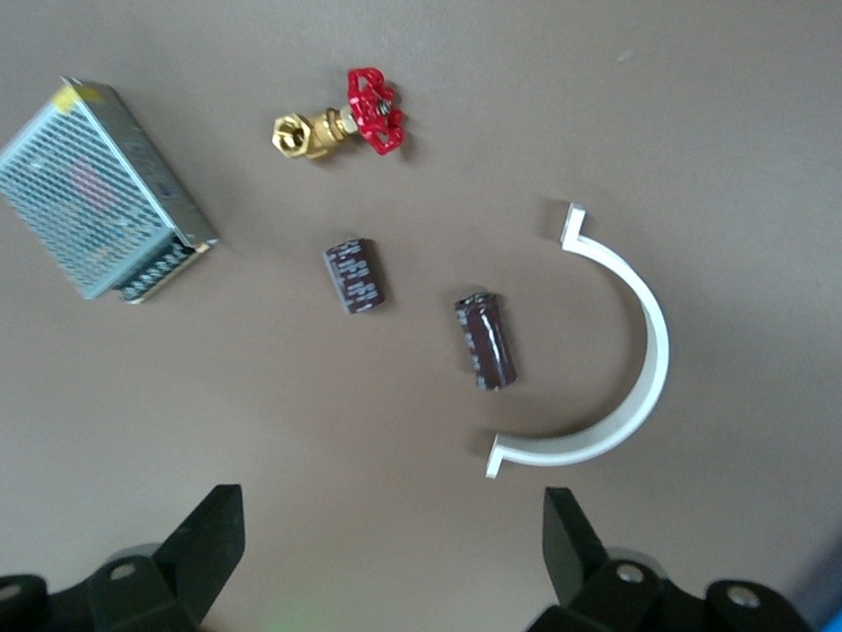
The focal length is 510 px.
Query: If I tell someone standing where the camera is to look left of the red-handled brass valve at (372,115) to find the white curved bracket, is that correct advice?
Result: no
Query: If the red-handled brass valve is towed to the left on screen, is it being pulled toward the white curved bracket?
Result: no
